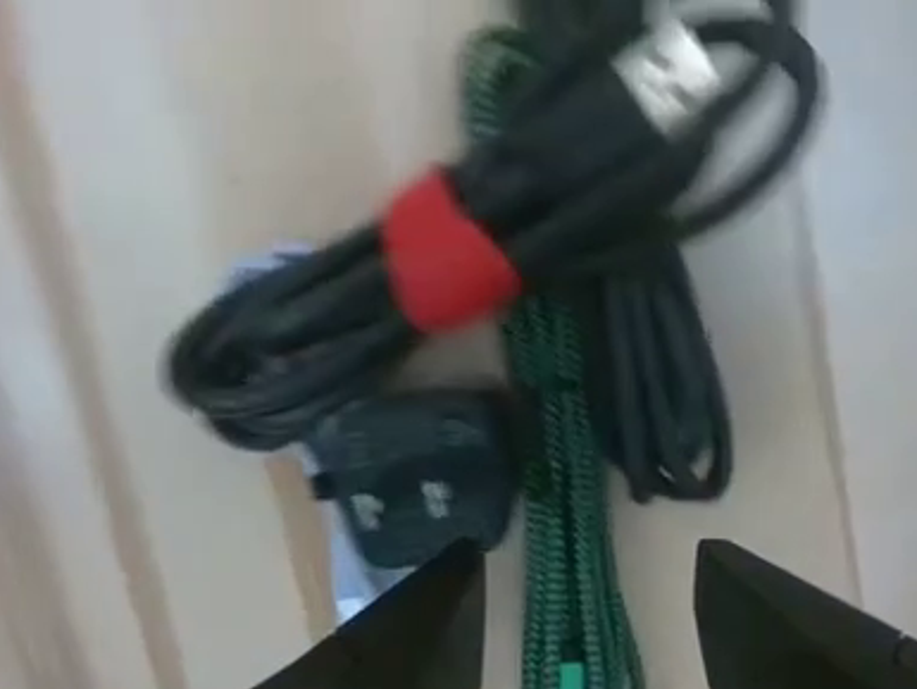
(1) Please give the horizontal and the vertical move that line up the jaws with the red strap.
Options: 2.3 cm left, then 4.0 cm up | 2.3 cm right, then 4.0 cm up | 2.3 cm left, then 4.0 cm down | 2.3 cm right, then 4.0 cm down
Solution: 2.3 cm left, then 4.0 cm up
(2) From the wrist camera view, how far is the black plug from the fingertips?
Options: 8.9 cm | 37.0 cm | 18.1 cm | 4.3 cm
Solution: 4.3 cm
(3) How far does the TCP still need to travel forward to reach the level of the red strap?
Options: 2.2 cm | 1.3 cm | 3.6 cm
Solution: 3.6 cm
